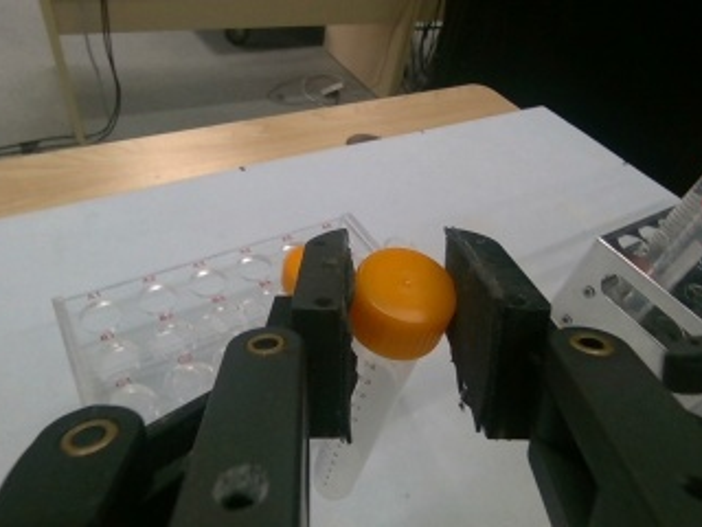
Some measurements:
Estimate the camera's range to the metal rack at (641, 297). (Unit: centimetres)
The metal rack at (641, 297) appears at a camera distance of 28.7 cm.

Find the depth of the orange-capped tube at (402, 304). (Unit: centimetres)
The orange-capped tube at (402, 304) has a depth from the camera of 9.5 cm.

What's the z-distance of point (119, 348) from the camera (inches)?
Point (119, 348) has a depth from the camera of 7.7 in.

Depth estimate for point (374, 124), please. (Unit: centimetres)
Along the camera's viewing axis, point (374, 124) is 53.7 cm out.

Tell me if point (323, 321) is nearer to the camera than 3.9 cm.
no

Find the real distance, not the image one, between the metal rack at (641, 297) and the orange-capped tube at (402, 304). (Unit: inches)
The distance of the metal rack at (641, 297) from the orange-capped tube at (402, 304) is about 10.0 in.

